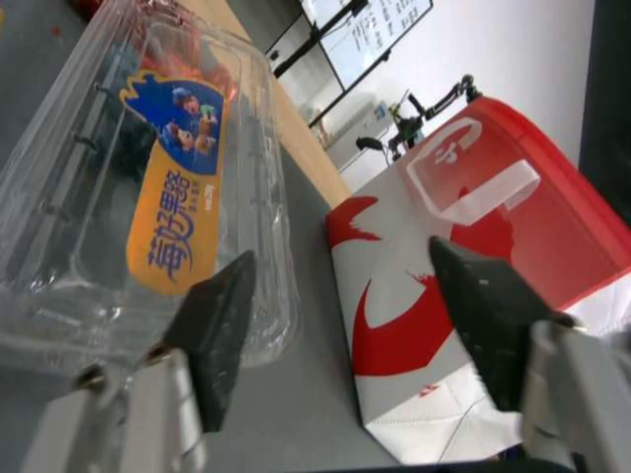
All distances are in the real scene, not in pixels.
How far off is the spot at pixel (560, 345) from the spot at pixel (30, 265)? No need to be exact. approximately 190 millimeters
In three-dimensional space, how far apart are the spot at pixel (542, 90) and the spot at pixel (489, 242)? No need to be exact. approximately 3674 millimeters
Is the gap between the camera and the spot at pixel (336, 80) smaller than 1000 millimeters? no
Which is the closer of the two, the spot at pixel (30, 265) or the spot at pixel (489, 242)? the spot at pixel (30, 265)
